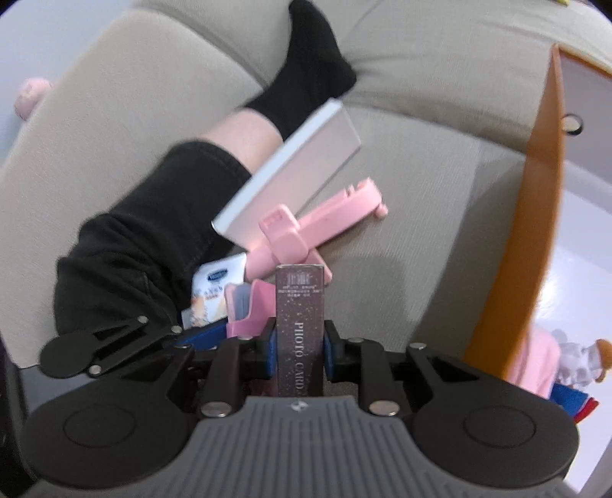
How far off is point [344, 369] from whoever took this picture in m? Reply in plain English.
From the viewpoint of this photo, point [344, 369] is 0.093 m away.

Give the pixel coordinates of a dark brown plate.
I'd need a view that shows the dark brown plate, and this one doesn't.

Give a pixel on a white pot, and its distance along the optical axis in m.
I can't see the white pot here.

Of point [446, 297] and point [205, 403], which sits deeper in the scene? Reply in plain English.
Between point [446, 297] and point [205, 403], the more distant from the lens is point [446, 297].

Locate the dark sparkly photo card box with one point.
[300, 326]

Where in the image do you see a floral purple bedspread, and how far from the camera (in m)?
I can't tell, because I don't see any floral purple bedspread.

